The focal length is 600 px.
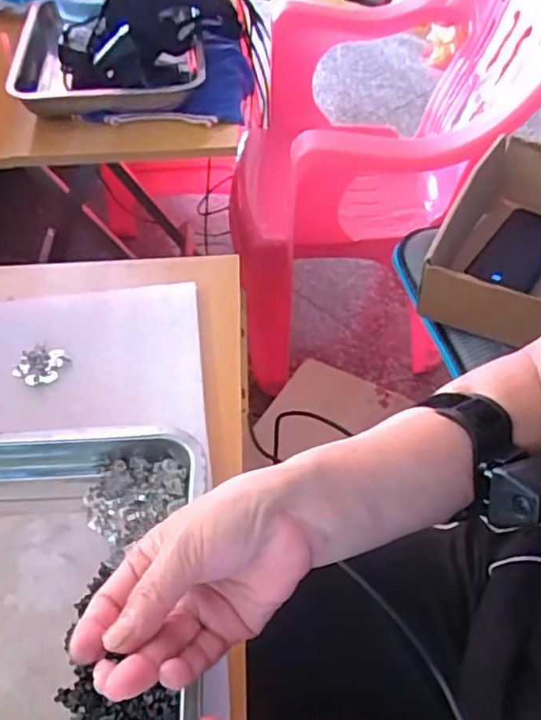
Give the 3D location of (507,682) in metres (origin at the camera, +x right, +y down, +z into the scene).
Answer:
(0.150, 0.204, 0.356)

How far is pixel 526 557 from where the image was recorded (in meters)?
0.42

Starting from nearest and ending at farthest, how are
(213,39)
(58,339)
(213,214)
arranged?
(58,339)
(213,39)
(213,214)

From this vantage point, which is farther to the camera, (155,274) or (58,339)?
(155,274)

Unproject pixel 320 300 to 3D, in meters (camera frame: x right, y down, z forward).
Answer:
(0.114, -0.127, 1.401)

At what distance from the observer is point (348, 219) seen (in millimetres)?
1131

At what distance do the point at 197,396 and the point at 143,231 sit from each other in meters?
1.05

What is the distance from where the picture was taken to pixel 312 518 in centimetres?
32.0

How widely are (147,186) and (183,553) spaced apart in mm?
1275

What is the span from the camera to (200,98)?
94.1 cm

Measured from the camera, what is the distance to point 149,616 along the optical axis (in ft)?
0.89

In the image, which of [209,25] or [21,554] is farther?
[209,25]

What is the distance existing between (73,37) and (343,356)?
2.408 ft

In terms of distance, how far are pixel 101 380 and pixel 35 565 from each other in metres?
0.19

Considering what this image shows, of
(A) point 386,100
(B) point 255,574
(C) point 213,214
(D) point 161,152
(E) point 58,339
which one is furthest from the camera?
(A) point 386,100

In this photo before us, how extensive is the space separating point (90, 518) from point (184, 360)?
183 mm

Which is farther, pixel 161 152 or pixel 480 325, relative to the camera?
pixel 161 152

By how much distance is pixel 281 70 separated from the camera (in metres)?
1.18

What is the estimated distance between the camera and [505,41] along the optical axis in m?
1.04

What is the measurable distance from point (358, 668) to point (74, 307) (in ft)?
1.48

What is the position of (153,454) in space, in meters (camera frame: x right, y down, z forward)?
(-0.098, 0.081, 0.492)

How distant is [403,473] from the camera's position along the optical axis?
356 millimetres

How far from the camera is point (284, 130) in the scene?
4.159ft
